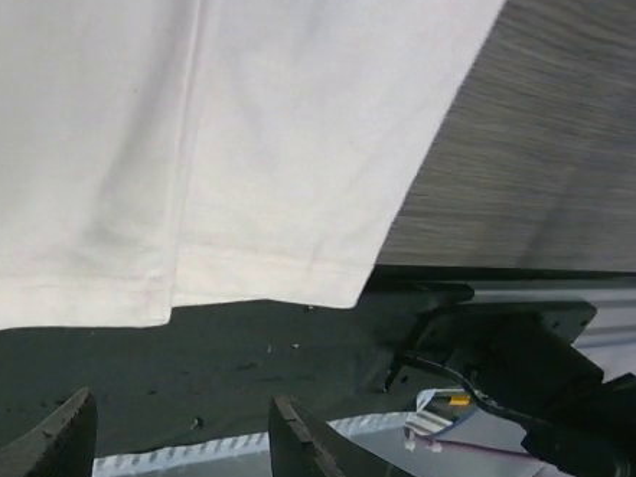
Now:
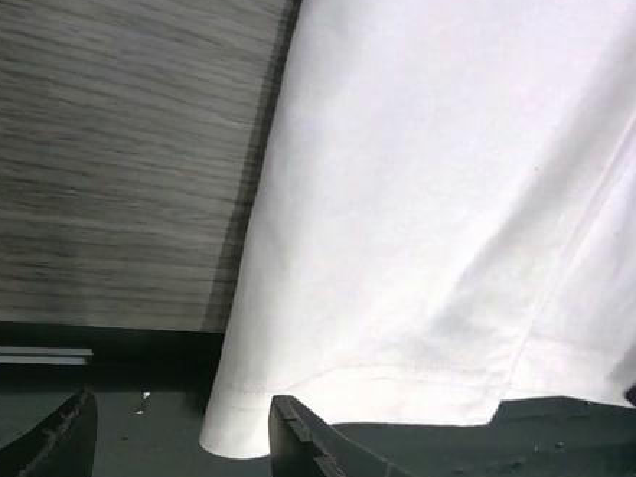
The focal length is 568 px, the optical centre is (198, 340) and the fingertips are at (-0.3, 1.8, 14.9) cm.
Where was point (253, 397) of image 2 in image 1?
out of view
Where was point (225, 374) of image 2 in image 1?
out of view
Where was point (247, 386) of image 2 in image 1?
out of view
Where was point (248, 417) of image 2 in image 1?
out of view
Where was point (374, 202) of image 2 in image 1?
out of view
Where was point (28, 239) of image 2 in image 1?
out of view
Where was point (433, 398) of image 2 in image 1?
[101, 303]
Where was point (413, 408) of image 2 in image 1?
[85, 312]
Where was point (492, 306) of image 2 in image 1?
[131, 217]
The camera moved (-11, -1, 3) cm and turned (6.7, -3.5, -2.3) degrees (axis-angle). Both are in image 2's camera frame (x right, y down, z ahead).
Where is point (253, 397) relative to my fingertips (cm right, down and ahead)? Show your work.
Match in image 1: out of view, so can't triangulate
Depth ≈ 16.9 cm
Right of the camera = (x − centre x) × depth ÷ focal length = (253 − 198) × 16.9 ÷ 568 = 1.6 cm
Down from the camera = (y − centre y) × depth ÷ focal length = (397 − 340) × 16.9 ÷ 568 = 1.7 cm
Offset = (right, down, depth) − fingertips = (1.6, 1.7, 16.9) − (-0.3, 1.8, 14.9) = (1.9, -0.1, 2.0) cm
Would the fingertips close on that exact spot? maybe
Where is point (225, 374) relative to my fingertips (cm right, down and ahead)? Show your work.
Match in image 1: out of view, so can't triangulate
Depth ≈ 16.7 cm
Right of the camera = (x − centre x) × depth ÷ focal length = (225 − 198) × 16.7 ÷ 568 = 0.8 cm
Down from the camera = (y − centre y) × depth ÷ focal length = (374 − 340) × 16.7 ÷ 568 = 1.0 cm
Offset = (right, down, depth) − fingertips = (0.8, 1.0, 16.7) − (-0.3, 1.8, 14.9) = (1.1, -0.8, 1.8) cm
Would the fingertips close on that exact spot? no
